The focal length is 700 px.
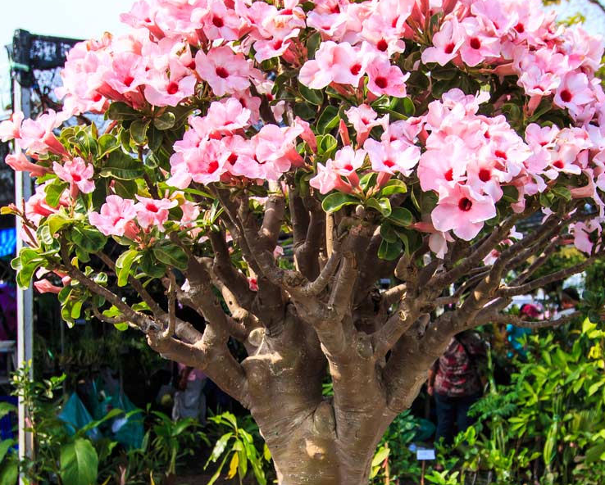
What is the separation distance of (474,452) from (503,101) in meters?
2.66

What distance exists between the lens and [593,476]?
12.6ft

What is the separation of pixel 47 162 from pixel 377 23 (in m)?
0.86

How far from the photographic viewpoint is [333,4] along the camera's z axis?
172 cm

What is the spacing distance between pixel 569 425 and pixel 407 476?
1024 mm

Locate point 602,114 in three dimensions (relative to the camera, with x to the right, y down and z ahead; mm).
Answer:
(720, -308, 1642)

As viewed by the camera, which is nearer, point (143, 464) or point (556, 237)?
point (556, 237)

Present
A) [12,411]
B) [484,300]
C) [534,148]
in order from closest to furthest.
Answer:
[534,148], [484,300], [12,411]

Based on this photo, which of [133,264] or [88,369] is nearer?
[133,264]

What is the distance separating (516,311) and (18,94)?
7.82 ft

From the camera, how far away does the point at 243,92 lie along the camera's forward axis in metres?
1.70

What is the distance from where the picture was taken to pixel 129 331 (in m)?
6.38

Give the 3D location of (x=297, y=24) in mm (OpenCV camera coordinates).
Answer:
(-10, -503, 1612)

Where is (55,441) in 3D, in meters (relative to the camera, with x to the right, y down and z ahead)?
(-1.34, 1.08, 3.88)

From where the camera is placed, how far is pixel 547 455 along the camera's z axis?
3944 millimetres

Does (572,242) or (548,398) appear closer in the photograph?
(572,242)

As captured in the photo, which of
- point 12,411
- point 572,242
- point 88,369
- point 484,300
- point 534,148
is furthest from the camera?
point 88,369

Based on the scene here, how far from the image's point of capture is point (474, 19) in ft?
5.13

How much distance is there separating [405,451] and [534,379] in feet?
4.08

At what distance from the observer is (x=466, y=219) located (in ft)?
4.21

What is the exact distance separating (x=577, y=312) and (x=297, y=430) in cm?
86

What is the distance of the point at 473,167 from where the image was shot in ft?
4.18

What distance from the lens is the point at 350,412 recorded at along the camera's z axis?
1952 millimetres
